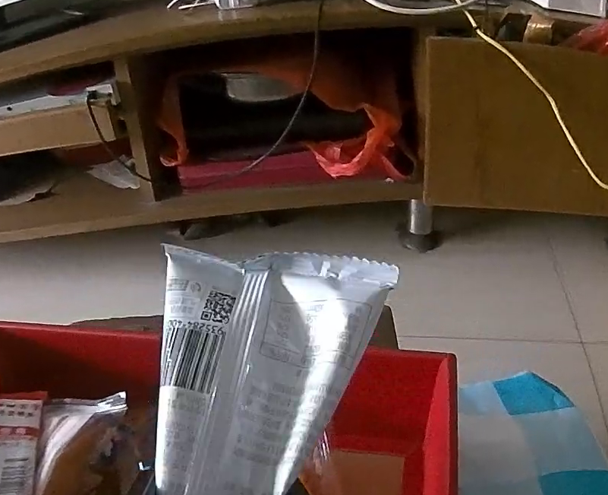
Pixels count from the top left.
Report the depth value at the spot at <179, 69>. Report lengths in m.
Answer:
0.784 meters
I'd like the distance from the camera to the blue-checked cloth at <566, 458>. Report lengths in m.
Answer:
0.289 meters
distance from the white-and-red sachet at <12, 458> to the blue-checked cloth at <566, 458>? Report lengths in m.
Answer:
0.303 meters
